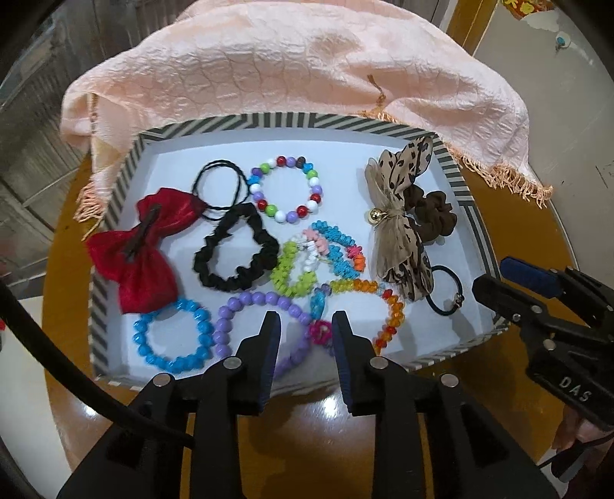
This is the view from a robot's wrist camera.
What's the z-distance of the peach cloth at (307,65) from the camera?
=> 18.8 centimeters.
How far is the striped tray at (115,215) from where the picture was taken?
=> 14.6 centimeters from the camera.
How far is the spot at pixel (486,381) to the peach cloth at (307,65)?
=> Straight line: 36.8 centimeters.
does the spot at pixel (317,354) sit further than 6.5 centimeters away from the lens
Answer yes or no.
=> Yes.
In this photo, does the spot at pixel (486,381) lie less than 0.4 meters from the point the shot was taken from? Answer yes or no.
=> Yes.
